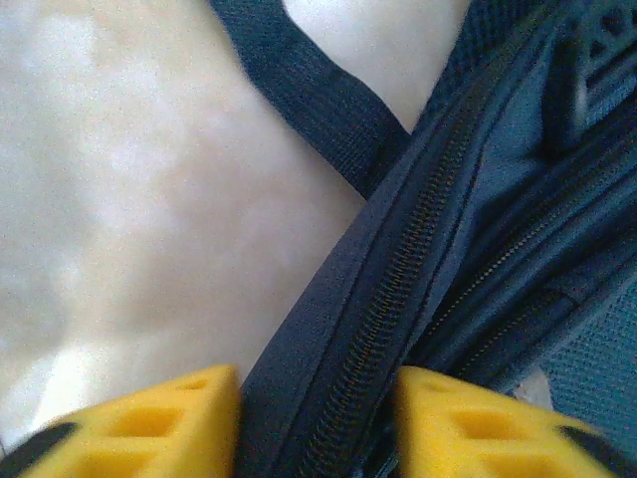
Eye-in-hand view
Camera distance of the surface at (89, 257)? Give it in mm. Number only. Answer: 110
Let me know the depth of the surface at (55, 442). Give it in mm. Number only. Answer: 59
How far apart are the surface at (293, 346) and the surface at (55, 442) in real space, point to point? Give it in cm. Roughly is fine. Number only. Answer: 5
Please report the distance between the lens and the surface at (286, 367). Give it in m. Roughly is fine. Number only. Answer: 0.08
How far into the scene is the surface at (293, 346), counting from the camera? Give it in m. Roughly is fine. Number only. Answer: 0.09
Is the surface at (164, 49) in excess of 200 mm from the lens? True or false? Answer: False.
